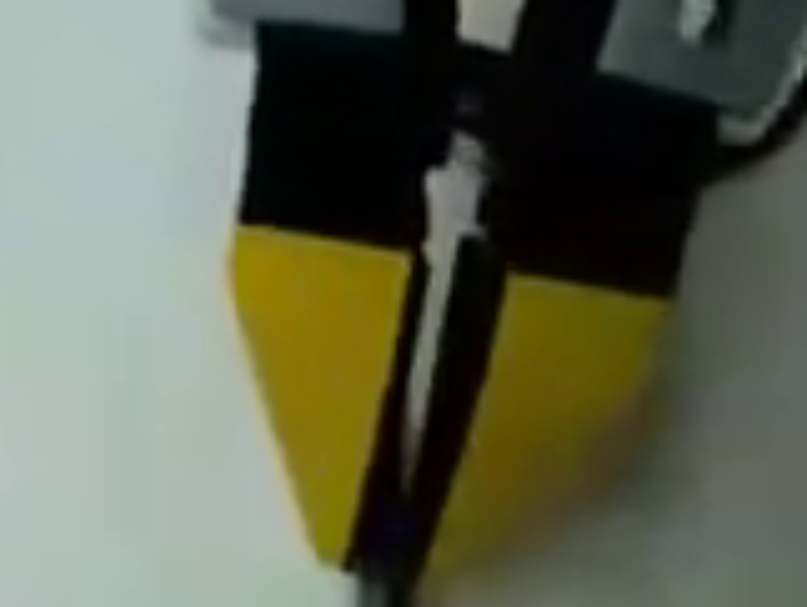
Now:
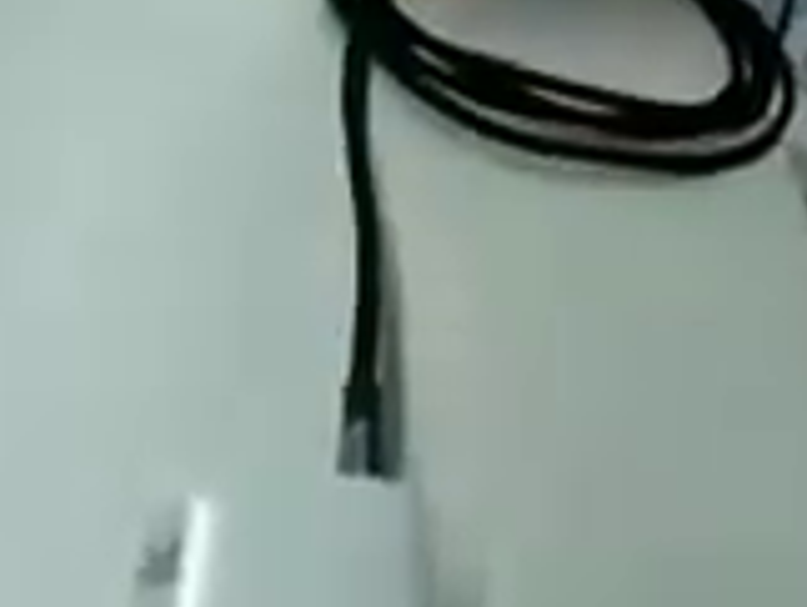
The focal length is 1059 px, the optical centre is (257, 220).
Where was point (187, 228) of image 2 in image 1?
[165, 270]
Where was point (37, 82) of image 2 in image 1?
out of view
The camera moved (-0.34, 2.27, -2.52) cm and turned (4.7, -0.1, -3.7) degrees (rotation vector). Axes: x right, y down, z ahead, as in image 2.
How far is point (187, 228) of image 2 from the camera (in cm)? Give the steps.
Match in image 1: (165, 270)
Lens distortion: small
Corrected for the turn = (165, 270) rotated by (-4.7, 0.1, 3.7) degrees = (160, 351)
Parallax in y = 351 - 228 = 123 px
Pixels from centre = 351 - 220 = 131 px
Depth = (focal length · move down - pixels from centre · move ahead) / parallax = (1059 · 2.27 - 131 · (-2.52)) / 123 = (2403.93 - (-330.12)) / 123 = 2734.05 / 123 = 22.2 cm
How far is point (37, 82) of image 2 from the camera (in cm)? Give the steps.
Match in image 1: out of view, so can't triangulate
Depth by eye ≈ 26.2 cm
